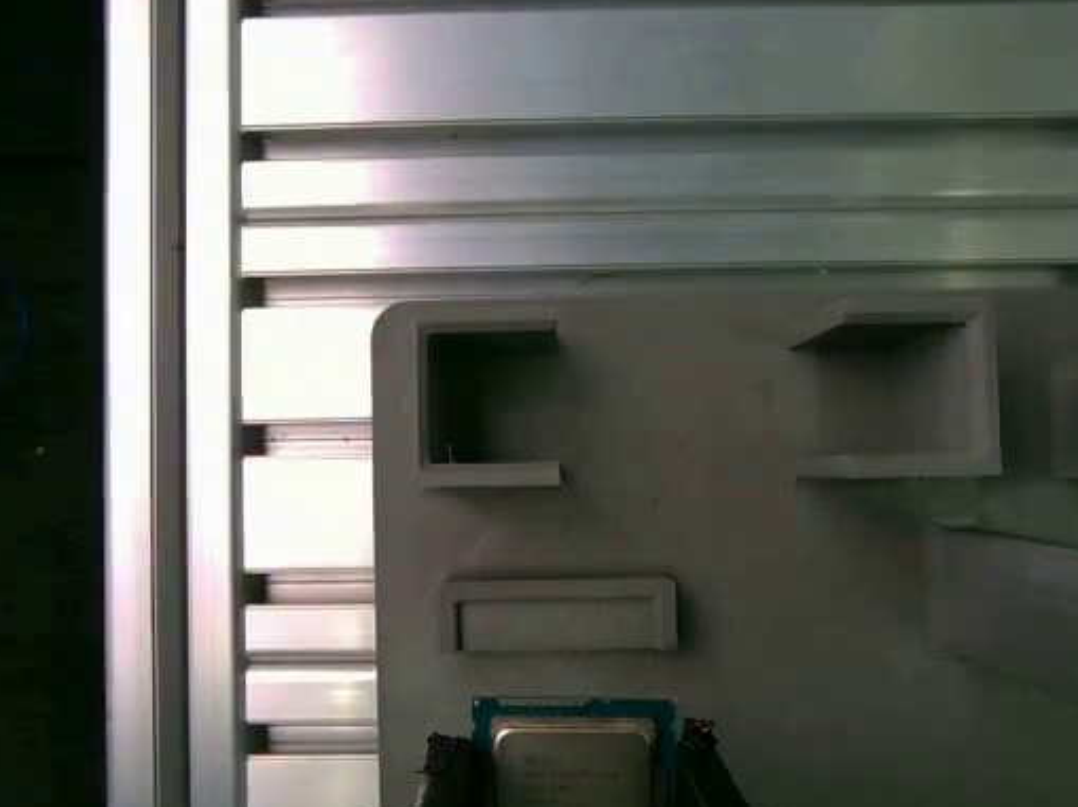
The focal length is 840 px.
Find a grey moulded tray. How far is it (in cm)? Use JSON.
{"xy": [899, 367], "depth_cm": 21.0}
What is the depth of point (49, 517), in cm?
108.2
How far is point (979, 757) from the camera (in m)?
0.213
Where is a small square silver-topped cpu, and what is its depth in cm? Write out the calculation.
Location: (575, 778)
Edges: (496, 805), (651, 805)
Span in pixels = 651 - 496 = 155 px
Actual span ≈ 2.7 cm
Distance = focal length · actual span / span in pixels = 840 · 2.7 / 155 = 14.6 cm
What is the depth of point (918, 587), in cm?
21.4
